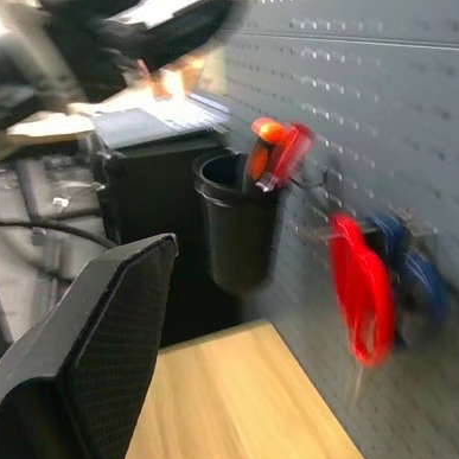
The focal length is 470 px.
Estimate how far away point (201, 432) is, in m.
0.495
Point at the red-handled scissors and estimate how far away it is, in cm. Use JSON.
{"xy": [361, 278], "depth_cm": 32.3}
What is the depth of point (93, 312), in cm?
7.0
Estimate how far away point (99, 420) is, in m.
0.068
